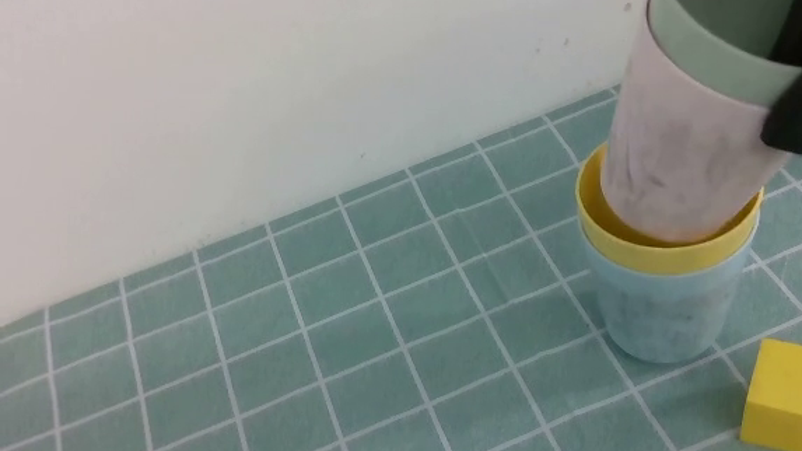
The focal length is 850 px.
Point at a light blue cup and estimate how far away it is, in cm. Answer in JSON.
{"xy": [664, 318], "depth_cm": 38.4}
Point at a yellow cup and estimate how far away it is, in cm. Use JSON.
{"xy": [636, 251], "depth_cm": 35.1}
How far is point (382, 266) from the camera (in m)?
0.503
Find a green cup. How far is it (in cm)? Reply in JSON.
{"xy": [735, 73], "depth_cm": 23.9}
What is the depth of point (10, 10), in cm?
40.1
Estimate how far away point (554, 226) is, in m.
0.499
